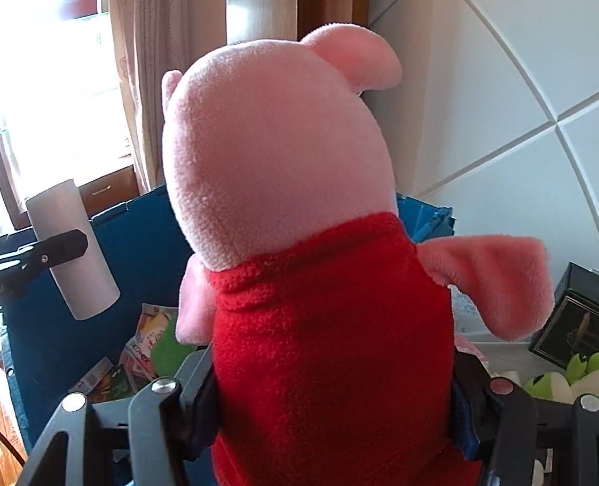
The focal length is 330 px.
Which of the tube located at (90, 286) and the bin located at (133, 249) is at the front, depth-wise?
tube
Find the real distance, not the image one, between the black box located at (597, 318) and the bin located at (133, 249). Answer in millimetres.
842
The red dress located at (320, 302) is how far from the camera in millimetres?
77
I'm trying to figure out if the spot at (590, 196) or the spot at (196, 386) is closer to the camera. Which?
spot at (196, 386)
